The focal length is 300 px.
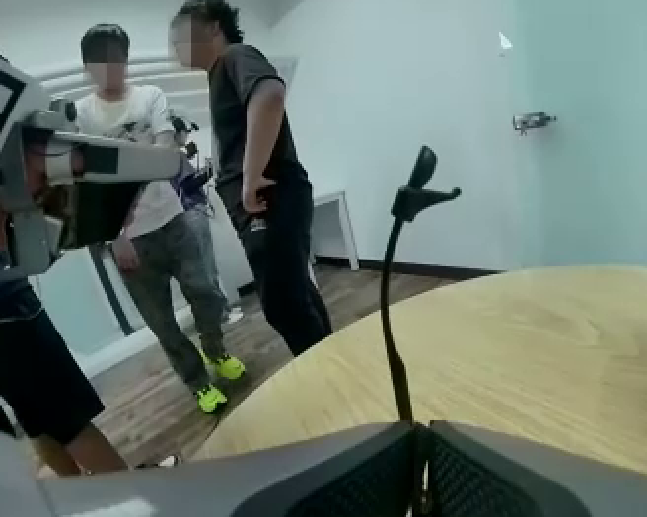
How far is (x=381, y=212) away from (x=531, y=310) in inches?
83.90

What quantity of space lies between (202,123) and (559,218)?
9.549 ft

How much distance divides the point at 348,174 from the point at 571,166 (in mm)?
1711

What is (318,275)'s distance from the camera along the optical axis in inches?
116.22

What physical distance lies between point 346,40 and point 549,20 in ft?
4.810

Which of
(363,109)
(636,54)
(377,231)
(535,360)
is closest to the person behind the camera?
(535,360)

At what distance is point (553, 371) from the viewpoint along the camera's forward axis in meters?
0.161

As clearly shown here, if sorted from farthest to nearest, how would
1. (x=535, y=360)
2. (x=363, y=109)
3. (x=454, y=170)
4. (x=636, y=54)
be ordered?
(x=363, y=109) → (x=454, y=170) → (x=636, y=54) → (x=535, y=360)

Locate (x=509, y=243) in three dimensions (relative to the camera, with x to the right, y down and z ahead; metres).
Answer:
(1.076, -0.101, 1.513)

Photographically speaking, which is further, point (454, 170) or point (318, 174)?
point (318, 174)

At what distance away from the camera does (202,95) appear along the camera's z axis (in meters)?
2.613

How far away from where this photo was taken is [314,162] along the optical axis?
280.3 cm

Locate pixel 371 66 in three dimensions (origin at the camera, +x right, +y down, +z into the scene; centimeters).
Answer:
(26.6, -135.7, 191.6)

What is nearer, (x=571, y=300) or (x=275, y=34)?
(x=571, y=300)

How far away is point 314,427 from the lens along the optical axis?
200 millimetres

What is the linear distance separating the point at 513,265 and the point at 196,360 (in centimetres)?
185.6

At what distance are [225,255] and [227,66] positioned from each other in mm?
2152

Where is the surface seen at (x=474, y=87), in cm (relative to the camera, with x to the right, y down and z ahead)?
(77.1, -97.4, 138.9)

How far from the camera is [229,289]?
2955 mm

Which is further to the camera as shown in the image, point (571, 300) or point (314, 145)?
point (314, 145)

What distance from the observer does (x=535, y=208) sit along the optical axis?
4.314 ft

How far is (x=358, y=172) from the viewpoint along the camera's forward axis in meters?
2.382

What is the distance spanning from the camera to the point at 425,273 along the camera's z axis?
2.169 metres
